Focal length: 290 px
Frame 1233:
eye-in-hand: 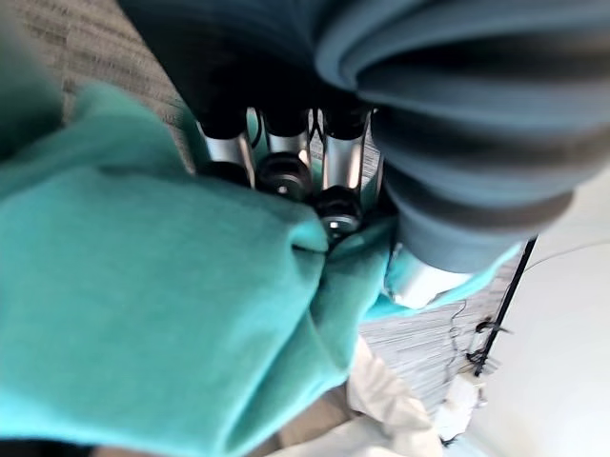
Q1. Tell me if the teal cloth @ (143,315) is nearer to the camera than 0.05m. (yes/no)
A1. No.

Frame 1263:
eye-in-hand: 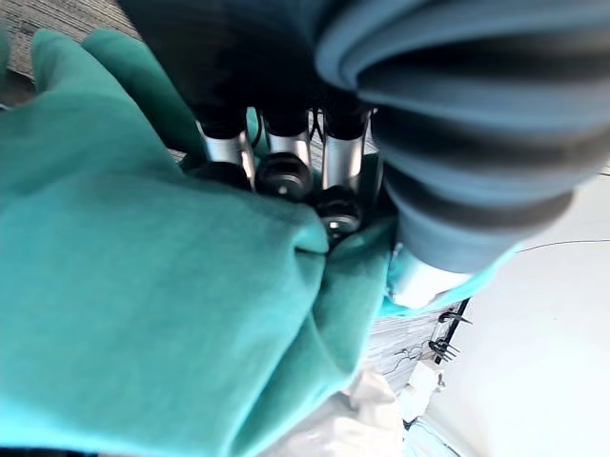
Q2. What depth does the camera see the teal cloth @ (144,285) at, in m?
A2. 0.075m.

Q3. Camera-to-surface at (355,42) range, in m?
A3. 0.051m.

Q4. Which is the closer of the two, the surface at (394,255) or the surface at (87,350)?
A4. The surface at (87,350).

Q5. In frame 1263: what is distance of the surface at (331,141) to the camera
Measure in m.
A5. 0.097m.

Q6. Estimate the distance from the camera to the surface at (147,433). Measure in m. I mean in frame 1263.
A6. 0.067m.

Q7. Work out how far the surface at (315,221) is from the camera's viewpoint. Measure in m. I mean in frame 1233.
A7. 0.086m.

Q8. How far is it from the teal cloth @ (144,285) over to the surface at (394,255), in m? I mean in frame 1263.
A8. 0.076m.

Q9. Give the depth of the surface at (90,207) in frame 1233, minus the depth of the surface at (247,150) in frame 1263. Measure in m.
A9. -0.029m.

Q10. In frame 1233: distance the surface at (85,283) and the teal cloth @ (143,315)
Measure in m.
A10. 0.015m.

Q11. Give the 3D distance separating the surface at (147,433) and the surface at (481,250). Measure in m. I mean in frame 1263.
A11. 0.093m.

